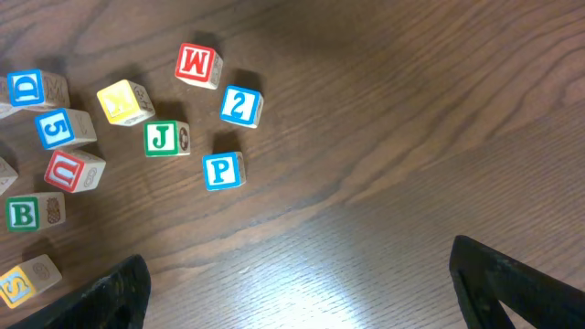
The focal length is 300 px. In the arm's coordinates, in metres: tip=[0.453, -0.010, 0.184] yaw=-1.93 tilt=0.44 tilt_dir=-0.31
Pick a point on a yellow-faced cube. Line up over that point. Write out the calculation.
Yellow-faced cube: at (124, 100)
Where the gripper would land: (295, 201)
Offset right in the image ≈ -0.147 m
Offset up in the image ≈ 0.091 m
Image right, in the arm's axes = (cos(yaw), sin(yaw)) = (cos(-1.93), sin(-1.93)) = (-0.352, -0.936)
Image up, in the arm's axes = (-sin(yaw), cos(yaw)) = (0.936, -0.352)
Move = offset right * image right + offset up * image up = -0.147 * (-0.352, -0.936) + 0.091 * (0.936, -0.352) = (0.137, 0.106) m
Target = tip + move = (0.453, -0.010) + (0.137, 0.106) = (0.590, 0.096) m
Distance to move = sqrt(0.137^2 + 0.106^2) = 0.173 m
Lined up to begin with (within 0.02 m)? 0.173 >= 0.02, so no
